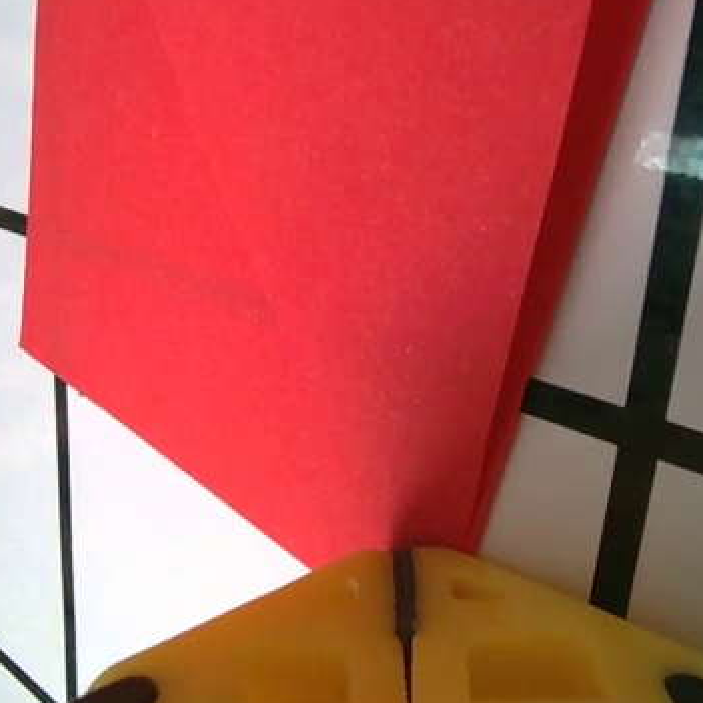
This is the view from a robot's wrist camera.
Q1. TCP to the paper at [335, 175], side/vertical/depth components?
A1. 0.3 inches left; 1.8 inches up; 0.7 inches forward

